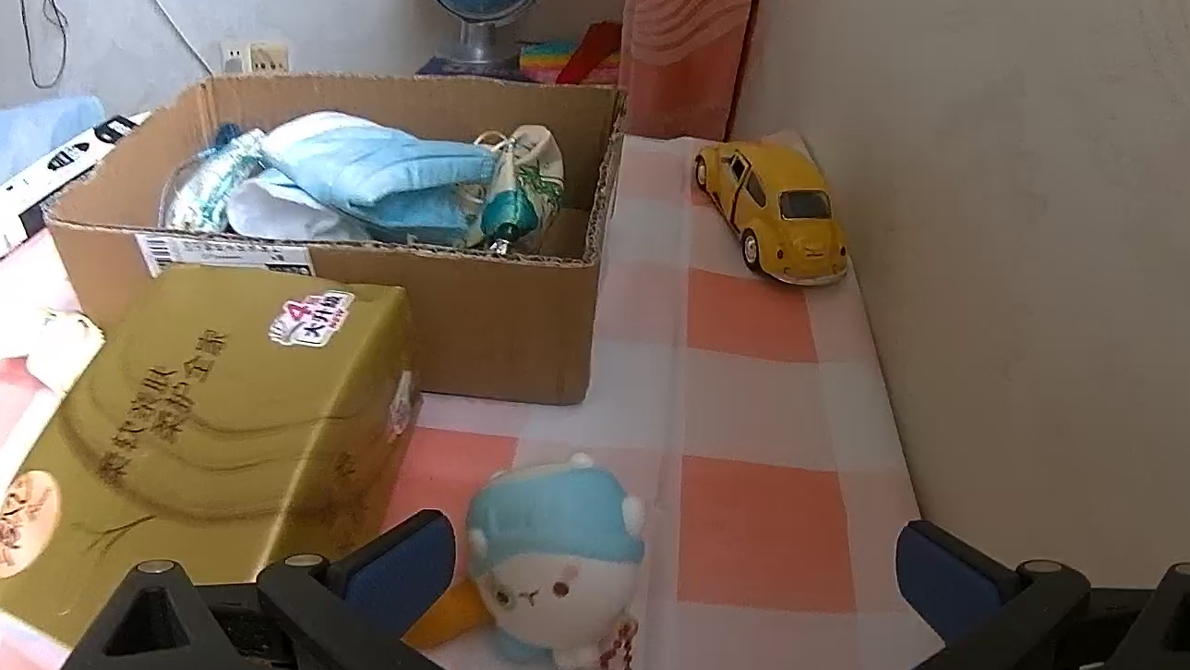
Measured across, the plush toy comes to 0.04 m.
